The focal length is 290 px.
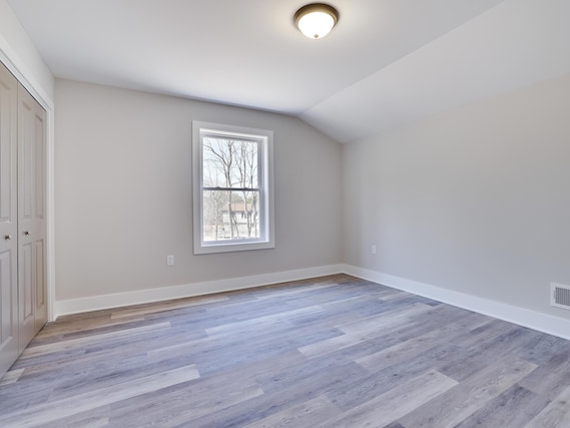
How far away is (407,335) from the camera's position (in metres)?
2.40

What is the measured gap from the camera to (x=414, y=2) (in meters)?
1.88

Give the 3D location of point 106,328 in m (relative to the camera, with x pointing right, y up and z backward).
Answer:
(-1.61, -1.03, -2.70)

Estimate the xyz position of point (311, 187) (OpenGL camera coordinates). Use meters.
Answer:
(0.40, 0.40, -4.42)

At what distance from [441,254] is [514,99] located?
1.67 metres

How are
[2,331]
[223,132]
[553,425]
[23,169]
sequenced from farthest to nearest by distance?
[223,132] → [23,169] → [2,331] → [553,425]

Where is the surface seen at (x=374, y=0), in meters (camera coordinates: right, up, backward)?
(0.59, 1.40, -1.88)

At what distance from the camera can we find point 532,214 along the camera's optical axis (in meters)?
2.47

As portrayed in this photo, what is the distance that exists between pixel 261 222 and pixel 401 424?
301 cm

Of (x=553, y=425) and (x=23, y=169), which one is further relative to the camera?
(x=23, y=169)

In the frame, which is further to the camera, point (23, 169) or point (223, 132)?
point (223, 132)

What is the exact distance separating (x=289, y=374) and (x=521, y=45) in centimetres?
294

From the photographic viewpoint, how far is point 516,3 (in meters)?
1.85

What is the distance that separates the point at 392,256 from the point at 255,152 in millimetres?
2355

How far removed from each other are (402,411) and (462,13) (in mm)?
2564

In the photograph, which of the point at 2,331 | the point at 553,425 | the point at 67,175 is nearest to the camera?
the point at 553,425

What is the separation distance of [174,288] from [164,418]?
2134mm

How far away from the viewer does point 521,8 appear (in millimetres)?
1871

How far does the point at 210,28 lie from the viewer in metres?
2.21

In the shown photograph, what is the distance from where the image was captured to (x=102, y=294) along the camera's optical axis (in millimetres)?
3205

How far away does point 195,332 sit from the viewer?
2.57 meters

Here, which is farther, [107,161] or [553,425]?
[107,161]

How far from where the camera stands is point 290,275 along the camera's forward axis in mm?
4250
